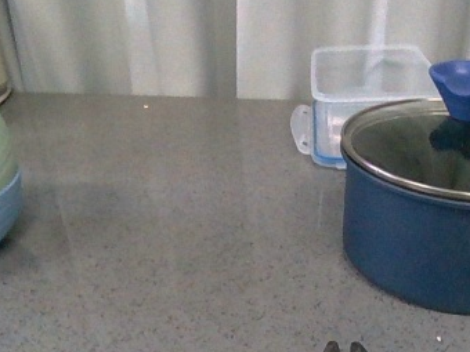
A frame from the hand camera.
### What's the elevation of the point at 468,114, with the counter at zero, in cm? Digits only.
11.0

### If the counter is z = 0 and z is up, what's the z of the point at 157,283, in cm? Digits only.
0.0

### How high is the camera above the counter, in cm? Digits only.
21.7

